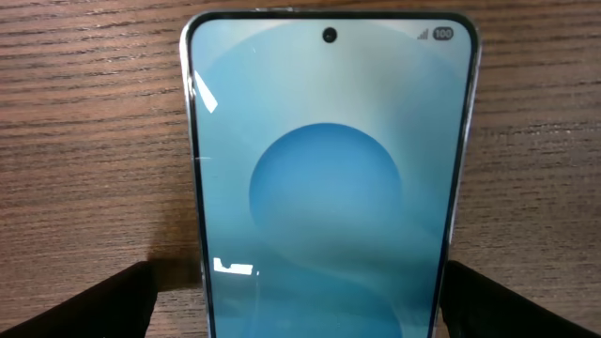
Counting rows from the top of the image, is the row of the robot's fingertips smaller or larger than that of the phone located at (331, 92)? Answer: larger
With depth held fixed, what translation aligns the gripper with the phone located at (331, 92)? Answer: 0.01 meters right, 0.06 meters up
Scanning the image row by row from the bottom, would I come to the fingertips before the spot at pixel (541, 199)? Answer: yes
